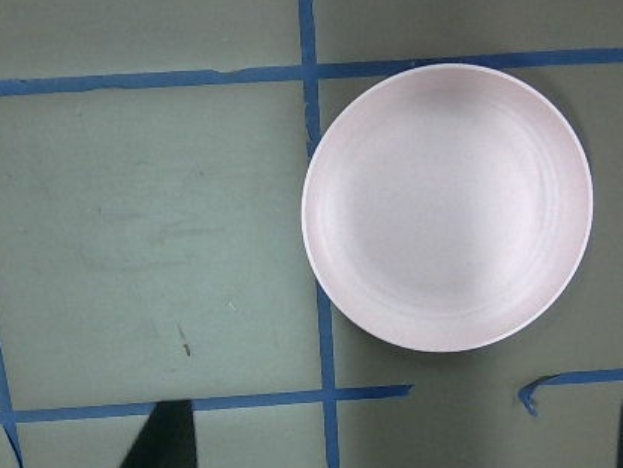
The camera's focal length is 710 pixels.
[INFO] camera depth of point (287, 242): 506 mm
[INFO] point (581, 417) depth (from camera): 537 mm
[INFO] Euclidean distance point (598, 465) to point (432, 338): 181 mm
